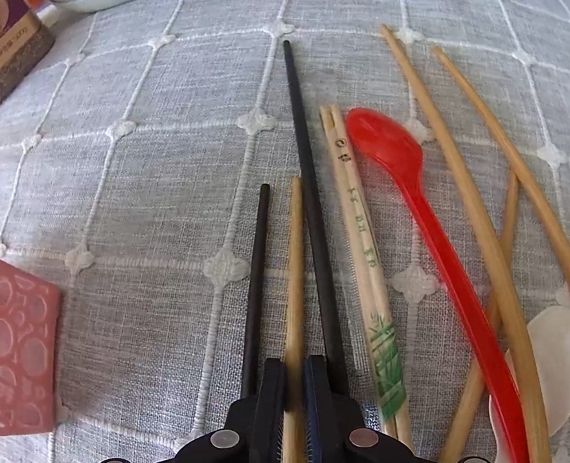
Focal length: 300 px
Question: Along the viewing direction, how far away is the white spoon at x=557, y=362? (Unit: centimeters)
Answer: The white spoon at x=557, y=362 appears at a camera distance of 9.2 centimeters.

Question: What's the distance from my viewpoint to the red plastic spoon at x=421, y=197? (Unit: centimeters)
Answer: The red plastic spoon at x=421, y=197 sits 13.0 centimeters from the camera.

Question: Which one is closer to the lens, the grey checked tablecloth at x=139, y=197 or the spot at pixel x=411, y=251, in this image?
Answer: Between the grey checked tablecloth at x=139, y=197 and the spot at pixel x=411, y=251, the one more in the foreground is the spot at pixel x=411, y=251.

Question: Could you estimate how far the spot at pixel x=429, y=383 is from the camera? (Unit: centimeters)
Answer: The camera is separated from the spot at pixel x=429, y=383 by 10.9 centimeters.

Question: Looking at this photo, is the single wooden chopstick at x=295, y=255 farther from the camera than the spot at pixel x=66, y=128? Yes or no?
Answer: no

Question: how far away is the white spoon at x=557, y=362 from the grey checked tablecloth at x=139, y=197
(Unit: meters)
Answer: The actual distance between the grey checked tablecloth at x=139, y=197 and the white spoon at x=557, y=362 is close to 0.183 meters.

